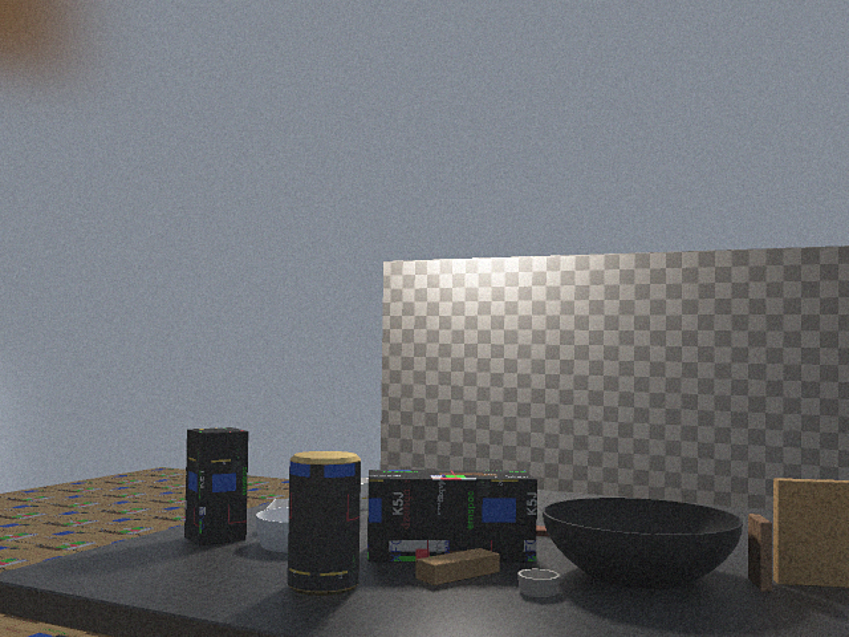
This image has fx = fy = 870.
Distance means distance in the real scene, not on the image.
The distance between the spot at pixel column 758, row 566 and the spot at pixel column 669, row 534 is 12.2 centimeters.
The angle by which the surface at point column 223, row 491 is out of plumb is 0°.
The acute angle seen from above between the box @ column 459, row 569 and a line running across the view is 38°.
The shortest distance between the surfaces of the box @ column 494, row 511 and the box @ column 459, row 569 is 2.0 centimeters.
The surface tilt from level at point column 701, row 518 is 73°.
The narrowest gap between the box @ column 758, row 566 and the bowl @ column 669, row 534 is 0.9 centimeters.
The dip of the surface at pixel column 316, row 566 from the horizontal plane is 90°.
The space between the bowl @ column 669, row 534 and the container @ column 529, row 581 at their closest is 2.6 centimeters.
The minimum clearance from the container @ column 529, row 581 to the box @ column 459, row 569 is 5.3 centimeters.
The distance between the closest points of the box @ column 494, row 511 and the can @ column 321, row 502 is 6.7 centimeters.
